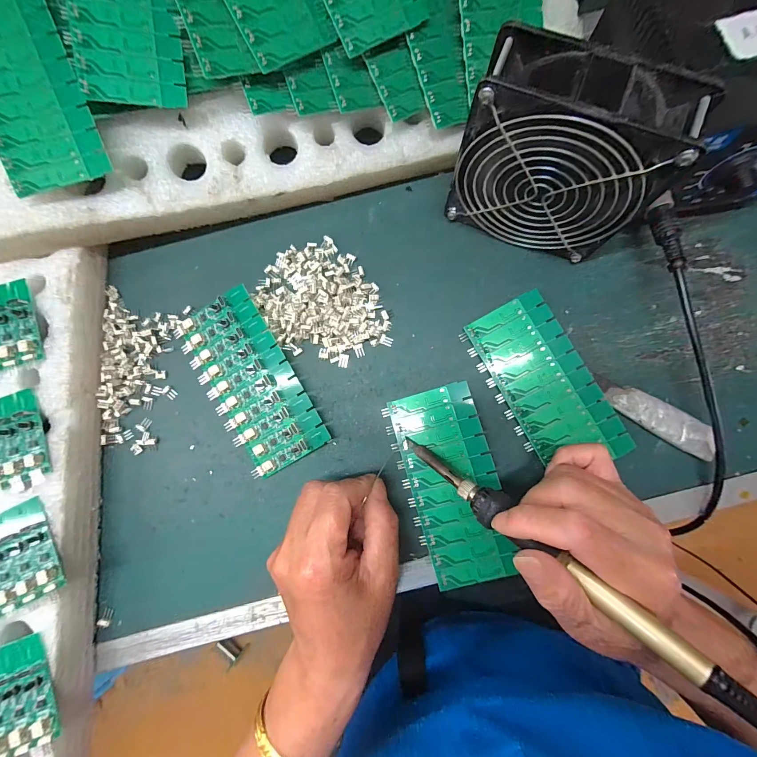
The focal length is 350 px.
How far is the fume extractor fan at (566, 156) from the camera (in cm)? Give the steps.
Edges: (476, 89), (703, 153)
True size ≈ 15.9 cm
Apparent size = sqrt((703 - 476)^2 + (153 - 89)^2) = 236 px
Distance from the camera = focal length * true size / apparent size = 350 * 15.9 / 236 = 23.6 cm
